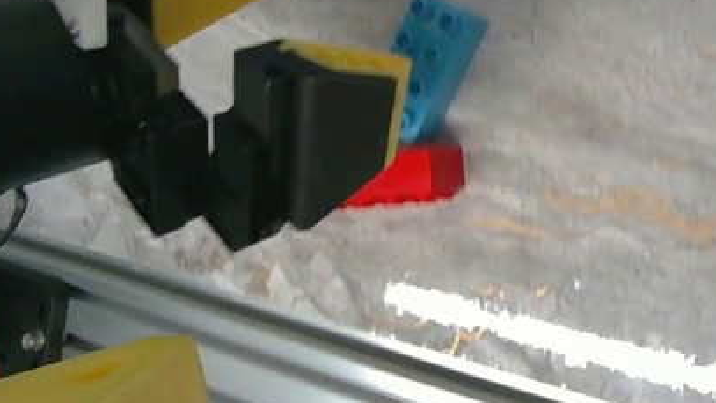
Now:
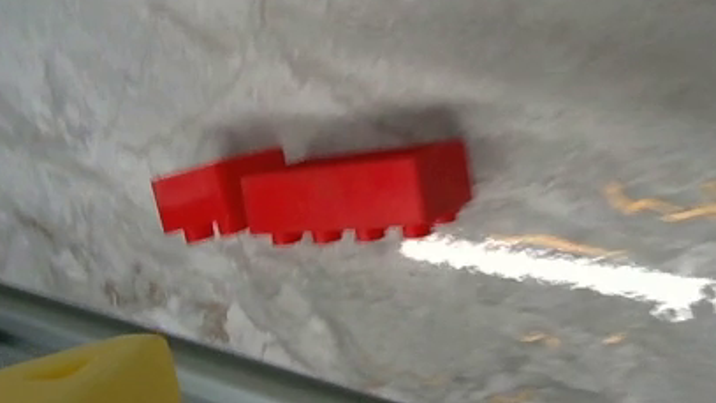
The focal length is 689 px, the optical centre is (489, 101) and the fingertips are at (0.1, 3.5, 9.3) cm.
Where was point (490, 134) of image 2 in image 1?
[473, 150]
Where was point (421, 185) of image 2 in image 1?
[427, 173]
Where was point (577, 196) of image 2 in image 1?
[525, 193]
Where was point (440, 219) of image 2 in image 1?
[436, 199]
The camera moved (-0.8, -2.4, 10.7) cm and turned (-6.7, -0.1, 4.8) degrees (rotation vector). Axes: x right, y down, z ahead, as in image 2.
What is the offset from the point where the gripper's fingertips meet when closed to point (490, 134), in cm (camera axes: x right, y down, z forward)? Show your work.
Match in image 1: (473, 150)
Lens distortion: small
With the camera's turn undone = (473, 150) rotated by (6.7, 0.1, -4.8) degrees = (475, 71)
Parallax in y = 71 - 134 = -63 px
Pixels from centre = 71 - 101 = -30 px
Depth = (focal length · move down - pixels from centre · move ahead) / parallax = (689 · (-2.4) - (-30) · 10.7) / (-63) = (-1653.6 - (-321)) / (-63) = -1332.6 / (-63) = 21.2 cm
Right of the camera = (x - centre x) · depth / focal length = (490 - 489) · 21.2 / 689 = 0.0 cm
Down from the camera = (y - centre y) · depth / focal length = (134 - 101) · 21.2 / 689 = 1.0 cm
Offset = (right, down, depth) - fingertips = (0.0, 1.0, 21.2) - (0.1, 3.5, 9.3) = (-0.1, -2.5, 11.9) cm
Between the fingers? no
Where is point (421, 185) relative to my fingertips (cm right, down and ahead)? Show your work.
Match in image 1: (427, 173)
Lens distortion: small
With the camera's turn undone = (427, 173) rotated by (6.7, 0.1, -4.8) degrees = (431, 97)
Parallax in y = 97 - 185 = -88 px
Pixels from centre = 97 - 101 = -4 px
Depth = (focal length · move down - pixels from centre · move ahead) / parallax = (689 · (-2.4) - (-4) · 10.7) / (-88) = (-1653.6 - (-42.8)) / (-88) = -1610.8 / (-88) = 18.3 cm
Right of the camera = (x - centre x) · depth / focal length = (421 - 489) · 18.3 / 689 = -1.8 cm
Down from the camera = (y - centre y) · depth / focal length = (185 - 101) · 18.3 / 689 = 2.2 cm
Offset = (right, down, depth) - fingertips = (-1.8, 2.2, 18.3) - (0.1, 3.5, 9.3) = (-1.9, -1.3, 9.0) cm
Between the fingers? no
